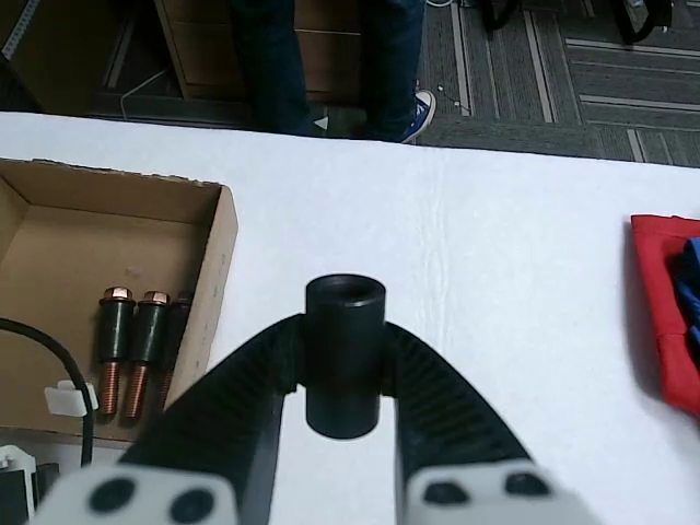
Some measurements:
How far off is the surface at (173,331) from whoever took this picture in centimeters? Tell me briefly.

It's about 30.5 centimetres away.

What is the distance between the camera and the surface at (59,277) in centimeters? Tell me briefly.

Close to 32.0 centimetres.

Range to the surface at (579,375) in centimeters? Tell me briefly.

The depth is 31.9 centimetres.

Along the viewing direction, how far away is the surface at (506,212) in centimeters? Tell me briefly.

I'd estimate 37.2 centimetres.

